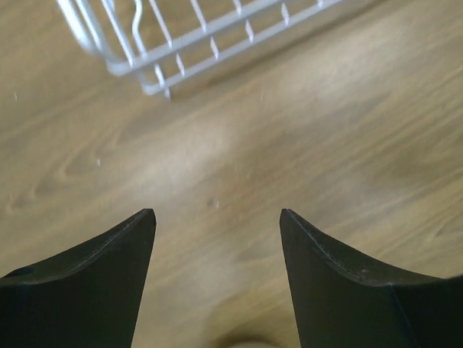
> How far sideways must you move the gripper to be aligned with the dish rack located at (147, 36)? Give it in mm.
left 63 millimetres
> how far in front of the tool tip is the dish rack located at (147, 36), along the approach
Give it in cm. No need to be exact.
18 centimetres
